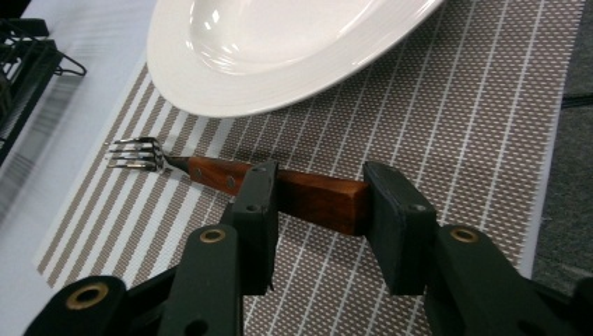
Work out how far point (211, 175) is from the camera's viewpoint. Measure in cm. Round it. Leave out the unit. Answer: 16
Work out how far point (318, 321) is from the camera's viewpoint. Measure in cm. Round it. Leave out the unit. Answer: 12
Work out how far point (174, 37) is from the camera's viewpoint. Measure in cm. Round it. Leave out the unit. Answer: 20
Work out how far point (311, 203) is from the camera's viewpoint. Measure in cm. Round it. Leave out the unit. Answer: 9
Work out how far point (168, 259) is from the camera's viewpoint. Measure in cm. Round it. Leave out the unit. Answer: 18
